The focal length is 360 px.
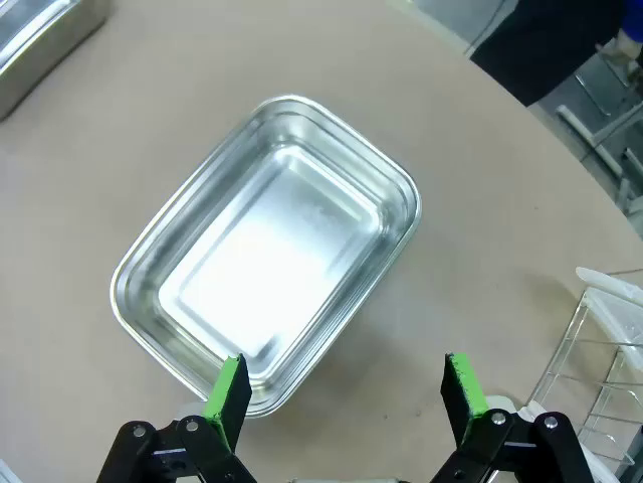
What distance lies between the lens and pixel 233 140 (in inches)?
8.53

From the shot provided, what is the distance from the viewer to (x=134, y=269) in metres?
0.198

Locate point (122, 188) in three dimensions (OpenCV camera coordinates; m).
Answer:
(-0.157, -0.048, 0.255)

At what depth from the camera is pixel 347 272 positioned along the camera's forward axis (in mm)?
260

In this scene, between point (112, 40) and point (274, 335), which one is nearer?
point (274, 335)

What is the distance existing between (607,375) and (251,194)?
1.256 ft

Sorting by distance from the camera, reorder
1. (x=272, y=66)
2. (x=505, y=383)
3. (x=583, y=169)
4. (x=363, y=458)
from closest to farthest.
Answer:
(x=363, y=458)
(x=505, y=383)
(x=272, y=66)
(x=583, y=169)

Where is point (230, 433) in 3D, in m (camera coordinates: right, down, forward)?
(-0.029, 0.059, 0.104)

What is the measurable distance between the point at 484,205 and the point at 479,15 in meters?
1.785

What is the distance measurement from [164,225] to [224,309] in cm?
7.5

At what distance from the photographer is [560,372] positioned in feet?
0.885

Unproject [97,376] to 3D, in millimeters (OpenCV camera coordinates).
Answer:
(-170, 97, 230)

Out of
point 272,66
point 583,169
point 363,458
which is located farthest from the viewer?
point 583,169

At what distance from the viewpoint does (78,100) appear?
0.263 m

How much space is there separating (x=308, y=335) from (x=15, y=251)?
262 mm

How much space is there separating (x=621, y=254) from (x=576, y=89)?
172.0 cm

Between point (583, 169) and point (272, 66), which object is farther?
point (583, 169)

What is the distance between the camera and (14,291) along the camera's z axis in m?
0.230

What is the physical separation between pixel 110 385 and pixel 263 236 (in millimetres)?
165

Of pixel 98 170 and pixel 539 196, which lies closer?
pixel 98 170

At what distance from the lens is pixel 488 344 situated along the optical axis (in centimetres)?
26.7

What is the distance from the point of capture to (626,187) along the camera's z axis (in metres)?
1.427

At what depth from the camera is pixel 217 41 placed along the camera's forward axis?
286 millimetres
